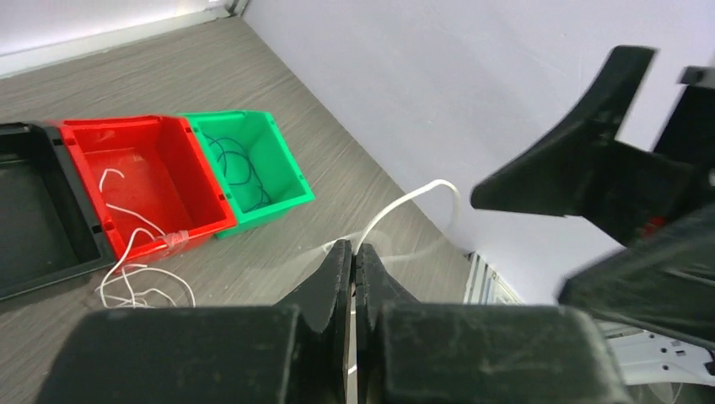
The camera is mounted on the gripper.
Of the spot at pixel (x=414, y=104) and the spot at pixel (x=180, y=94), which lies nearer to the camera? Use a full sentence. Comparing how far the spot at pixel (x=414, y=104) and the spot at pixel (x=180, y=94) are from the camera, the nearer is the spot at pixel (x=180, y=94).
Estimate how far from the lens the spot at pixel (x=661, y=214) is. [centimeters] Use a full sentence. The camera is separated from the spot at pixel (x=661, y=214) by 18.2 cm.
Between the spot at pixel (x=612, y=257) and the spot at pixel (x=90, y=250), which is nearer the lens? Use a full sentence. Comparing the spot at pixel (x=90, y=250) with the spot at pixel (x=612, y=257), the nearer to the camera is the spot at pixel (x=612, y=257).
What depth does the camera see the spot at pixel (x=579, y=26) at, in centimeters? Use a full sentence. The camera sees the spot at pixel (x=579, y=26) at a depth of 52.9 cm.
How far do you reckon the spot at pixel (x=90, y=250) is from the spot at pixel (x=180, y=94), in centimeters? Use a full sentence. The direct distance between the spot at pixel (x=90, y=250) and the spot at pixel (x=180, y=94) works out to 28.9 cm.
